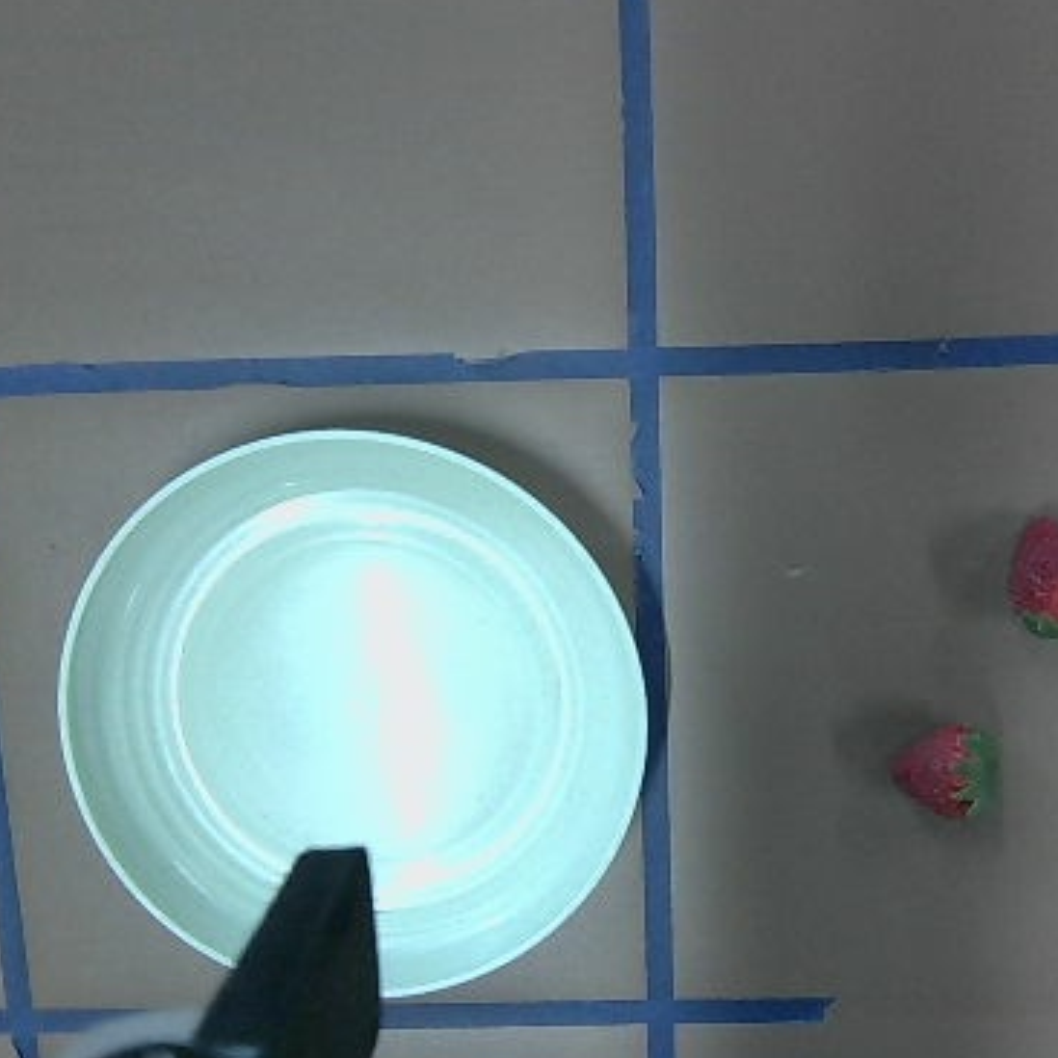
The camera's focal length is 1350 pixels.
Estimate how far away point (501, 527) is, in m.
0.448
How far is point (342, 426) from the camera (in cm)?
45.4
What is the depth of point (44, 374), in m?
0.452
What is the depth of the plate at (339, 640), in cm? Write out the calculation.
Actual span ≈ 19.9 cm
Opposite edges: (63, 648), (644, 766)
Span in the image = √((644 - 63)² + (766 - 648)²) = 593 px
Distance = focal length × actual span / span in the image = 1350 × 19.9 / 593 = 45.3 cm
